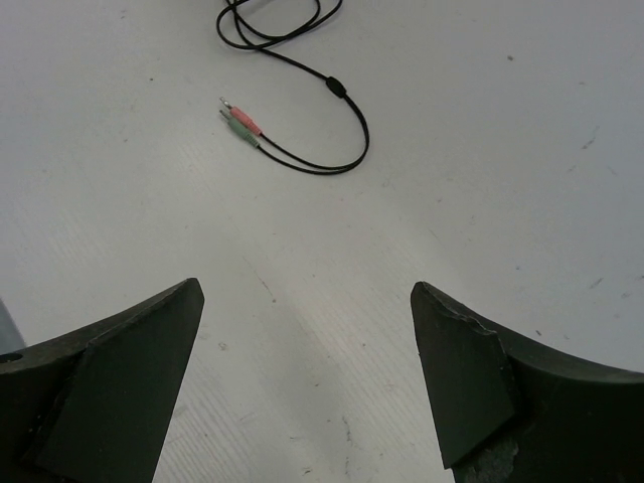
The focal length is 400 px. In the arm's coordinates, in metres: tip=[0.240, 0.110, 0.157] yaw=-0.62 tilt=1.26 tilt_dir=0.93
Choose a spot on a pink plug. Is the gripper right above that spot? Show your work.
Pink plug: at (235, 111)
Going straight down, the gripper lands at: (299, 342)
Error right in the picture ≈ -0.059 m
Error up in the picture ≈ 0.190 m
Picture right, in the arm's axes = (cos(yaw), sin(yaw)) = (cos(-0.62), sin(-0.62)) = (0.814, -0.581)
Picture up, in the arm's axes = (-sin(yaw), cos(yaw)) = (0.581, 0.814)
Move = error right × picture right + error up × picture up = -0.059 × (0.814, -0.581) + 0.190 × (0.581, 0.814) = (0.062, 0.189) m
Target = tip + move = (0.240, 0.110) + (0.062, 0.189) = (0.302, 0.299) m
Length of the move = √(0.062² + 0.189²) = 0.199 m
Lined up (within 0.02 m)? 0.199 ≥ 0.02, so no
